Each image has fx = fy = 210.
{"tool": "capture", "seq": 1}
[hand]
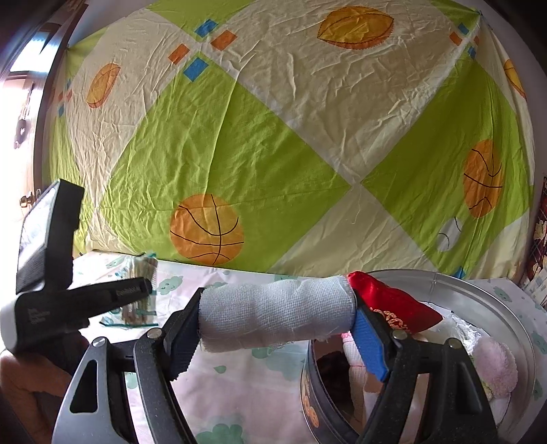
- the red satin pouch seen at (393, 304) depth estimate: 12.9 cm
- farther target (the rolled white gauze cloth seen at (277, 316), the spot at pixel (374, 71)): The spot at pixel (374, 71)
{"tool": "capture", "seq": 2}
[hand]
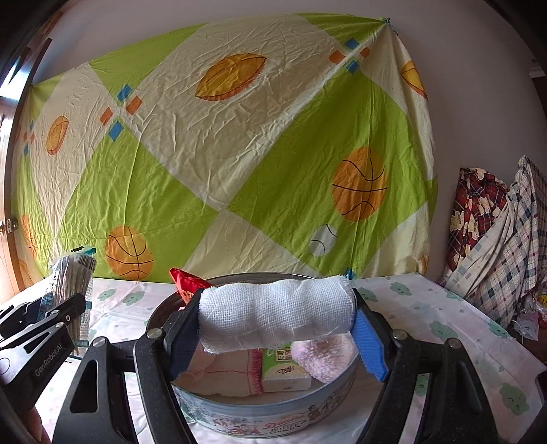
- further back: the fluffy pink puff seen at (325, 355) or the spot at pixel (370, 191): The spot at pixel (370, 191)
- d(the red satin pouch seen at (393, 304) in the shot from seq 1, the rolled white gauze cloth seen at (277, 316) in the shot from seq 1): 9.3 cm
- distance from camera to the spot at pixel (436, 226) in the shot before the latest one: 30.3 cm
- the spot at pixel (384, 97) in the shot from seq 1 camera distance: 23.7 cm
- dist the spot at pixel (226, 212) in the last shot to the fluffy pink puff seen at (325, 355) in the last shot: 32.5 cm
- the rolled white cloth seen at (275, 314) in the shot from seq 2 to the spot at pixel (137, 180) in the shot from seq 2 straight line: 43.0 cm
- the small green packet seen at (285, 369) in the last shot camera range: 18.1 cm
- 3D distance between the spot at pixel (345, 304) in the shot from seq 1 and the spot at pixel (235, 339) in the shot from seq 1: 5.5 cm
